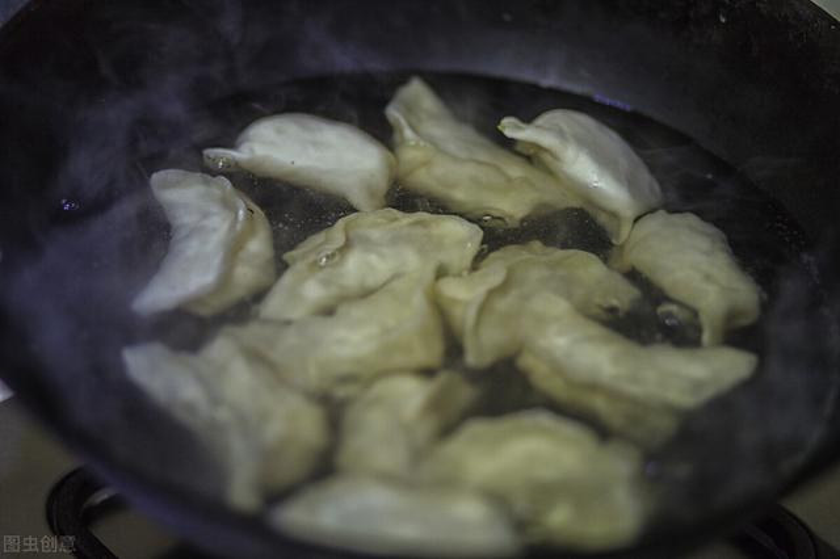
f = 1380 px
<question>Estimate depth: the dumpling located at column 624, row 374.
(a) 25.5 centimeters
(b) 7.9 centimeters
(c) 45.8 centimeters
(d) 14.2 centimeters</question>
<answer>(c) 45.8 centimeters</answer>
